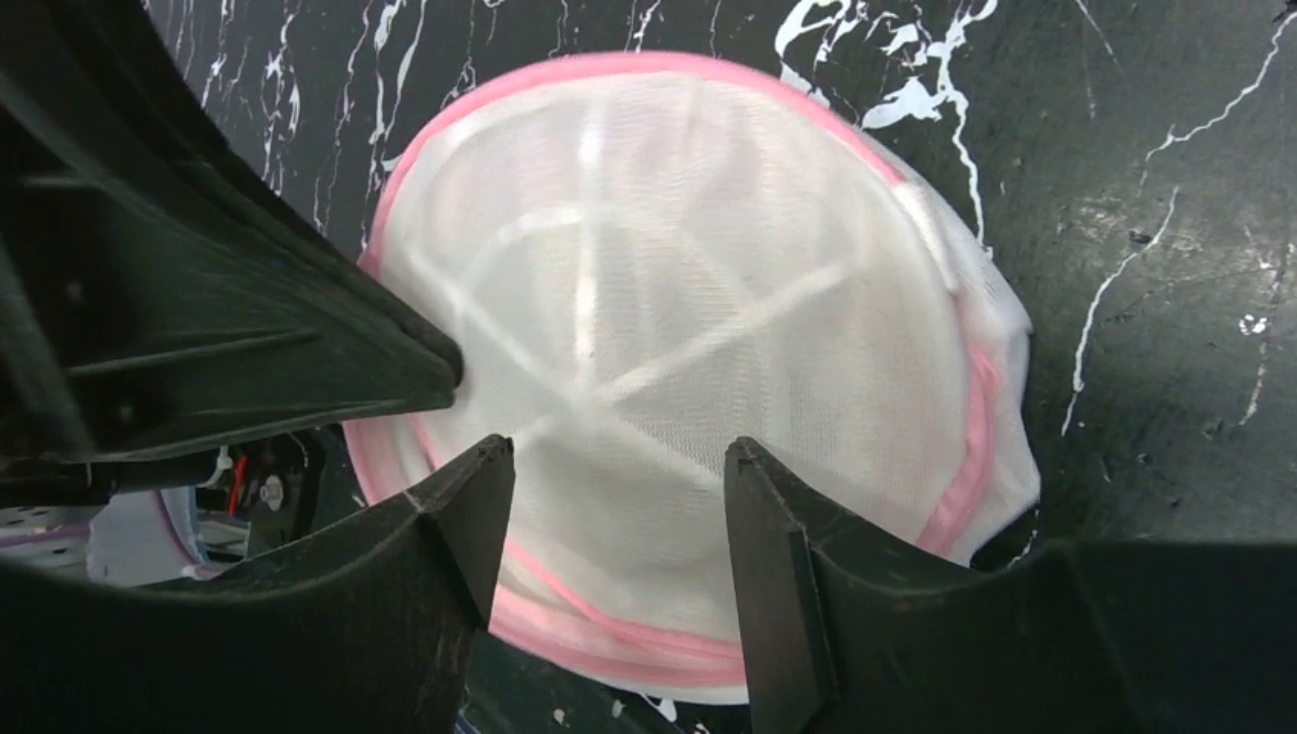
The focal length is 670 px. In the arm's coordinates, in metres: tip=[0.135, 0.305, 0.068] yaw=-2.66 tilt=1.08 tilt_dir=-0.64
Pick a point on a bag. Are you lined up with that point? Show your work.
Bag: at (699, 279)
Going straight down, the gripper lands at: (635, 450)
Gap right in the picture ≈ 0.020 m
Gap up in the picture ≈ 0.038 m
Picture right, in the arm's axes = (cos(yaw), sin(yaw)) = (cos(-2.66), sin(-2.66)) = (-0.886, -0.463)
Picture up, in the arm's axes = (-sin(yaw), cos(yaw)) = (0.463, -0.886)
Move = gap right × picture right + gap up × picture up = 0.020 × (-0.886, -0.463) + 0.038 × (0.463, -0.886) = (0.000, -0.043) m
Goal = tip + move = (0.135, 0.305) + (0.000, -0.043) = (0.135, 0.262) m
Length of the move = √(0.000² + (-0.043)²) = 0.043 m
Lined up (within 0.02 m)? 0.043 ≥ 0.02, so no
